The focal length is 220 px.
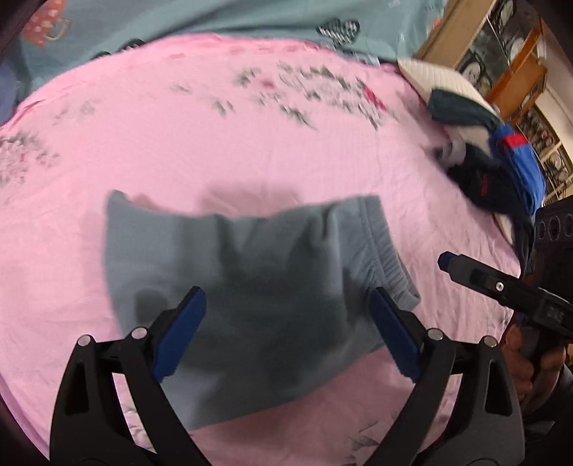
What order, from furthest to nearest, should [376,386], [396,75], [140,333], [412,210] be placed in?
[396,75] → [412,210] → [376,386] → [140,333]

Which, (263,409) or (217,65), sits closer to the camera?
(263,409)

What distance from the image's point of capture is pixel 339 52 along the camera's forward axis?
1.457 feet

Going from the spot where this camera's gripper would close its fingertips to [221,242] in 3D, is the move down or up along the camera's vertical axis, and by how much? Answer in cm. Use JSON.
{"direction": "up", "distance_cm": 2.5}

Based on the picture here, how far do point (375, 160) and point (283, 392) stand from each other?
303 millimetres

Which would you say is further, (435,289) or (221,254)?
(435,289)

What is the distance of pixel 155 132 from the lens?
0.700 ft

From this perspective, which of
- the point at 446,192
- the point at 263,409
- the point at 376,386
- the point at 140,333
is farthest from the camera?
the point at 446,192

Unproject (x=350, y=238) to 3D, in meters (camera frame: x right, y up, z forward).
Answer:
(0.043, -0.006, 0.143)

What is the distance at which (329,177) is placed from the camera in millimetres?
250

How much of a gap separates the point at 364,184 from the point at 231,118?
19.0cm

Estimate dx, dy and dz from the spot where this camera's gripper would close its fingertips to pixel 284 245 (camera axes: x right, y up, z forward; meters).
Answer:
(-0.001, 0.024, 0.019)

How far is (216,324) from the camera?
13.7 centimetres

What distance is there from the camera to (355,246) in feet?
0.46

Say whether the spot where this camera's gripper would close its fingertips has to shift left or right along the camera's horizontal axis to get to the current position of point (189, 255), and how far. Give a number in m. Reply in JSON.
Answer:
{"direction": "left", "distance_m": 0.070}

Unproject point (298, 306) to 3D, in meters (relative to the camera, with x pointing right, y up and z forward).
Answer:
(0.008, -0.051, 0.140)

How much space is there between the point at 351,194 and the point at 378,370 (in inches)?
7.66

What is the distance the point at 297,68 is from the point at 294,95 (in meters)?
0.11

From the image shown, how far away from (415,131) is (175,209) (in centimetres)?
51.8

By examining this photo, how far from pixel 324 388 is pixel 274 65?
1.590ft

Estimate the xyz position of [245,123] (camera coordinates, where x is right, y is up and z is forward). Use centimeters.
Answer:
(-5.1, 13.4, 25.4)

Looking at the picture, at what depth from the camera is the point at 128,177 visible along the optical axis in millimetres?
183

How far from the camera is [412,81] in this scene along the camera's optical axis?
1.699 feet

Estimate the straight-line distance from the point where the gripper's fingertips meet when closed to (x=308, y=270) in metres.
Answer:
0.02

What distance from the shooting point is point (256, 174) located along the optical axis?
8.84 inches

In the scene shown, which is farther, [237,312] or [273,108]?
[273,108]

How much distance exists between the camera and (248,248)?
15.2 cm
